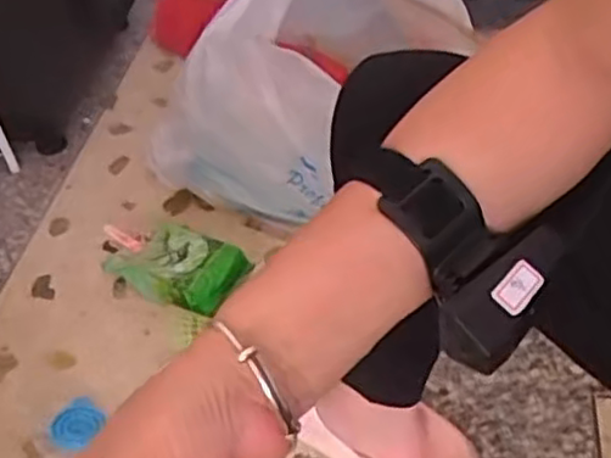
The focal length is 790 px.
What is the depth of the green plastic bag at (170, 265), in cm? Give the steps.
Endpoints: (123, 243), (238, 286)
Physical span ≈ 14.6 cm
Apparent span = sqrt((238 - 123)^2 + (286 - 243)^2) = 123 px
Depth = focal length * physical span / apparent span = 790 * 14.6 / 123 = 93.8 cm
